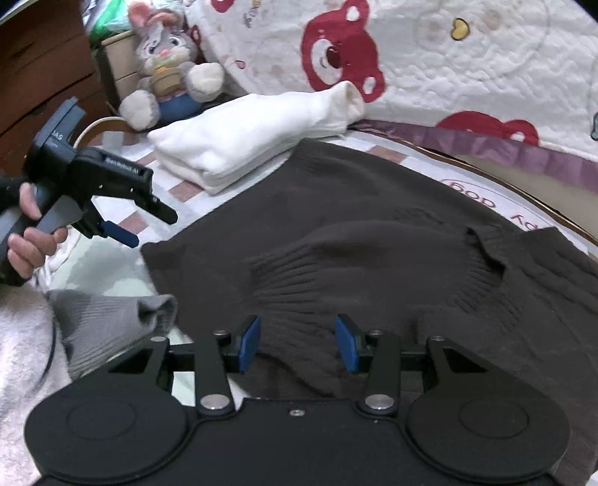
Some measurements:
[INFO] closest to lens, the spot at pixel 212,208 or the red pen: red pen not visible
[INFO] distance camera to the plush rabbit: 61.0 centimeters
